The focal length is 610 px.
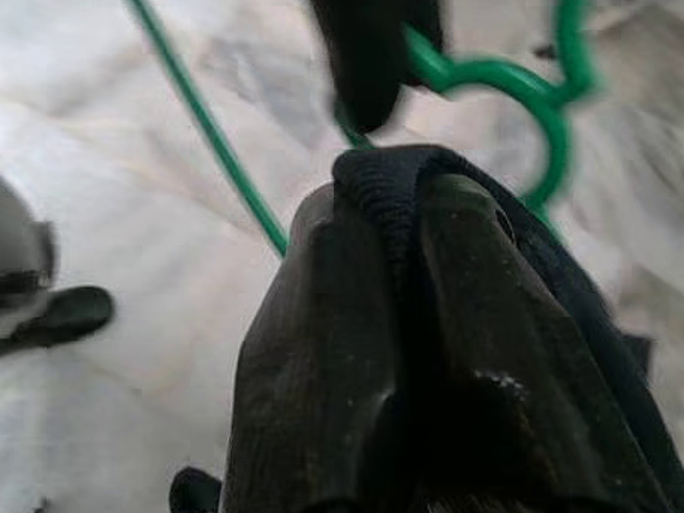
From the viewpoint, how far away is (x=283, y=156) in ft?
2.979

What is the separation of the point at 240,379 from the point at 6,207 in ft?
1.345

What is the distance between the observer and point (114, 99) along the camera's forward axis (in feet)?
2.851

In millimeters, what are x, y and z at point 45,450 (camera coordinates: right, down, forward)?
(-344, 225, 709)

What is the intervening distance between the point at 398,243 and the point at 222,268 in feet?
2.595

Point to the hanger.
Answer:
(515,90)

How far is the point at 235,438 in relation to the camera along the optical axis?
0.066m

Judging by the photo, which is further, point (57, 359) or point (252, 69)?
point (252, 69)

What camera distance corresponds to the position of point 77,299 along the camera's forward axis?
73.9 centimetres

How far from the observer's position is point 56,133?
83.5 cm

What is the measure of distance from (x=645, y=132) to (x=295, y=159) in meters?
0.653

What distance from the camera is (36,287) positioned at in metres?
0.462

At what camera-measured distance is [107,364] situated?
76.3 cm

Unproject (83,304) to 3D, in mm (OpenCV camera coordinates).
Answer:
(-318, 58, 741)

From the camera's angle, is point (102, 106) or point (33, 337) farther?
point (102, 106)

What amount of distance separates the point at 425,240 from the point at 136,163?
0.851 metres

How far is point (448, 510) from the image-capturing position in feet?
0.226

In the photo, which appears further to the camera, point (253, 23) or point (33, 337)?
point (253, 23)
